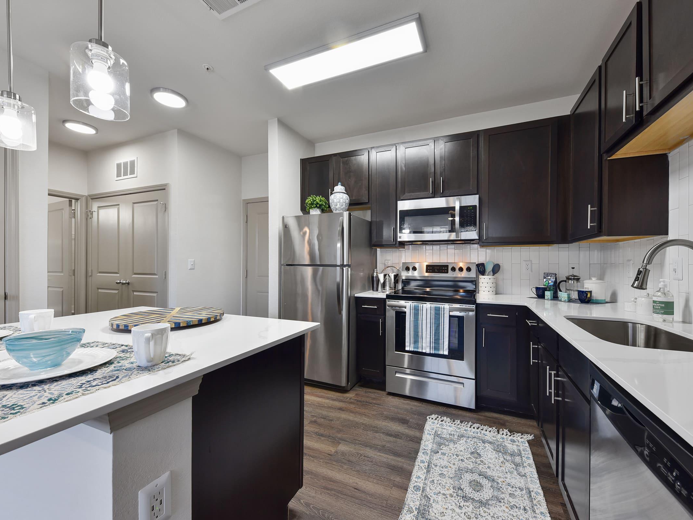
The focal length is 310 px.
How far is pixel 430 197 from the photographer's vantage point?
9.49 feet

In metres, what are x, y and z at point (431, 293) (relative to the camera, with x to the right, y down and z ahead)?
(0.84, 0.33, 2.95)

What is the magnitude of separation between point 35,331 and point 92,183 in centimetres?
398

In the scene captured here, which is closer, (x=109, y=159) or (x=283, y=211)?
(x=283, y=211)

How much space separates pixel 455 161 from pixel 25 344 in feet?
9.62

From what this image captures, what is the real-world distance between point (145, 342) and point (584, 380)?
1501mm

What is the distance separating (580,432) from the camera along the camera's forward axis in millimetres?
1188

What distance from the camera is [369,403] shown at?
2.61 metres

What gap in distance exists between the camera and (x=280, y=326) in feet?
4.68

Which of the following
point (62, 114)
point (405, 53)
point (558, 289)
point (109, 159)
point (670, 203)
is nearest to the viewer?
point (670, 203)

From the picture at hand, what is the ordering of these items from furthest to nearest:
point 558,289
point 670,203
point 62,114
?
point 62,114, point 558,289, point 670,203

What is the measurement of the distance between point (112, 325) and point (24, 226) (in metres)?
1.80

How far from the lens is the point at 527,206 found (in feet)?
8.36

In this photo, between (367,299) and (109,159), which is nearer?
(367,299)

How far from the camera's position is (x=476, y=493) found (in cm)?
153

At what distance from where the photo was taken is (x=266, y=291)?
430 centimetres

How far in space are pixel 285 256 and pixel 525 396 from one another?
95.6 inches

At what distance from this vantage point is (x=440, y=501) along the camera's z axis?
58.9 inches

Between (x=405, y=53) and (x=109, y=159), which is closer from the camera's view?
(x=405, y=53)

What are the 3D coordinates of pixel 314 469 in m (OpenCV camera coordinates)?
(-0.18, 1.22, 1.79)

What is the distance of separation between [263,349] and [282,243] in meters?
2.22

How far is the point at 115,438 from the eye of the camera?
27.5 inches

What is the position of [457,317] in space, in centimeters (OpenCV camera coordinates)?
(93, 48, 251)
